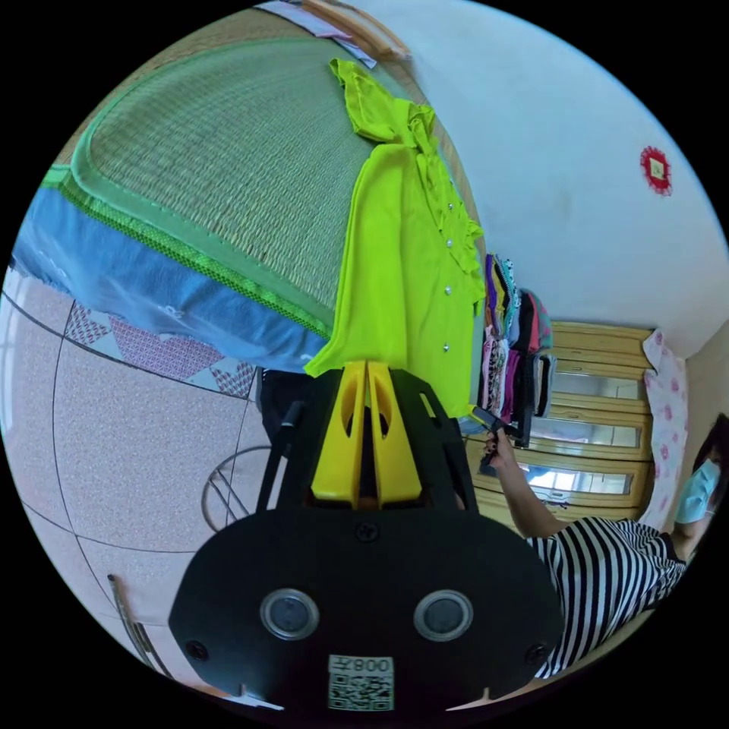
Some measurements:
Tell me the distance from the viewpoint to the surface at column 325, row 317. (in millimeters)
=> 179mm
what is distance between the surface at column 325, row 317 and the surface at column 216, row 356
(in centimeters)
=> 65.9cm
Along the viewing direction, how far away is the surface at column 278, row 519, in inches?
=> 1.9in
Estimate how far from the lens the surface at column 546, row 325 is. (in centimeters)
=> 121.0cm
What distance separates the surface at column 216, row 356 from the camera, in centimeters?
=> 62.8cm
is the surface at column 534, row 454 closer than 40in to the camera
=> no
